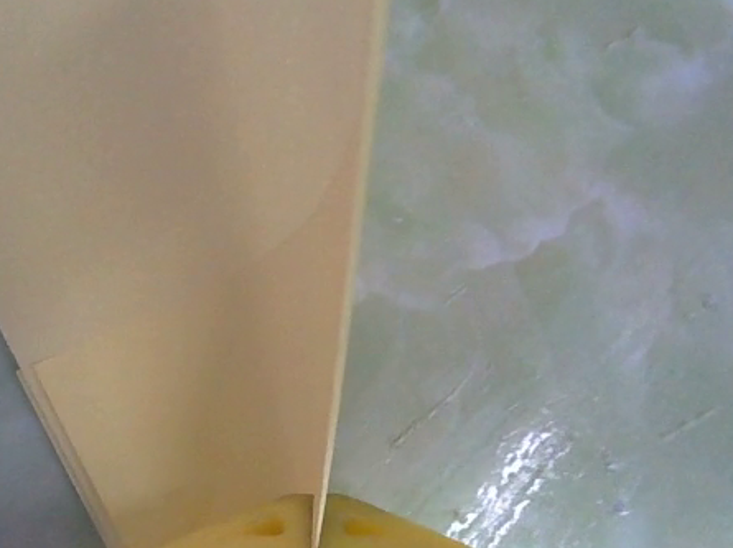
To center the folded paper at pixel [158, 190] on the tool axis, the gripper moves 25 millimetres left and 36 millimetres up.
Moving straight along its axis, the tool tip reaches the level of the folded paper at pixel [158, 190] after 27 millimetres.
